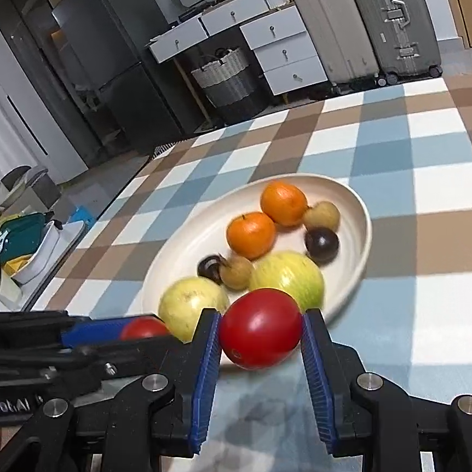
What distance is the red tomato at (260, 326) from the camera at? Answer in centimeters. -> 11.0 cm
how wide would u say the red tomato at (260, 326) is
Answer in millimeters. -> 31 mm
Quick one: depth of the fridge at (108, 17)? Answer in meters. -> 1.689 m
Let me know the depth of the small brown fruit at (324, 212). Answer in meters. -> 0.255 m
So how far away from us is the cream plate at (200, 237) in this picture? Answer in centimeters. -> 33.3 cm
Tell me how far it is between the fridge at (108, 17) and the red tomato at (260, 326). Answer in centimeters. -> 237.1 cm
